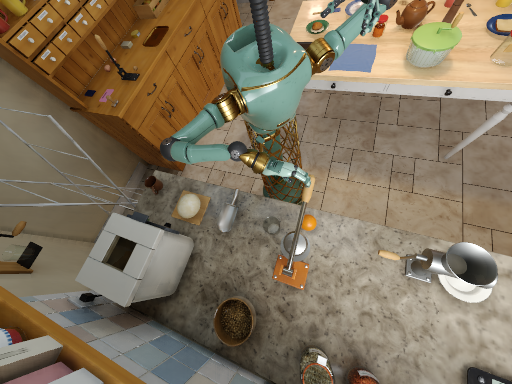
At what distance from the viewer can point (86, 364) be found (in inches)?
9.93

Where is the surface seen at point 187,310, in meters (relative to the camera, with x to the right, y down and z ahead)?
(-0.287, 0.497, 0.817)

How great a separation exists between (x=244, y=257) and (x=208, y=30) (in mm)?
2388

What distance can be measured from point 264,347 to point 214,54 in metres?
2.71

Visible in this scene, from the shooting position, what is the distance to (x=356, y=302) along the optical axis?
27.98 inches

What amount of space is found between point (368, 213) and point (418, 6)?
1.40 m

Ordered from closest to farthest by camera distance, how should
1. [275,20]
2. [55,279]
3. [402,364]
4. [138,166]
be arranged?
[402,364]
[55,279]
[138,166]
[275,20]

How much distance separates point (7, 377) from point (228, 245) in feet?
2.24

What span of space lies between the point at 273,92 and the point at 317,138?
1.54 metres

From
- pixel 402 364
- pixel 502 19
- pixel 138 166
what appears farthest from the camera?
pixel 138 166

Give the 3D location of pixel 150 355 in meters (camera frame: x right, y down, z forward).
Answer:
(-0.328, 0.509, 0.607)

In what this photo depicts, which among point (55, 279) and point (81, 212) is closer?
point (55, 279)

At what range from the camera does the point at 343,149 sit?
1920 millimetres

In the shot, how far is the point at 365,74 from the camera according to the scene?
124.3cm

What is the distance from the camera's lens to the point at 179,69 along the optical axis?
182.8 centimetres

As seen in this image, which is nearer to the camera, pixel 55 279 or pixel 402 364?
pixel 402 364

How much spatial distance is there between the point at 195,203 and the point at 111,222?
1.086 ft

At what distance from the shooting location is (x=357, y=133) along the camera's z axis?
1.95 m

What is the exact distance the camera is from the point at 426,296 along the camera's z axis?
67.7cm

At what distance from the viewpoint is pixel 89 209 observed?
1.85 metres

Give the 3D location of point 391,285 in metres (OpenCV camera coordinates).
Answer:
(0.492, 0.340, 0.708)

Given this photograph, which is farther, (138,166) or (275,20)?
(275,20)

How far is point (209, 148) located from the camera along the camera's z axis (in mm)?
538
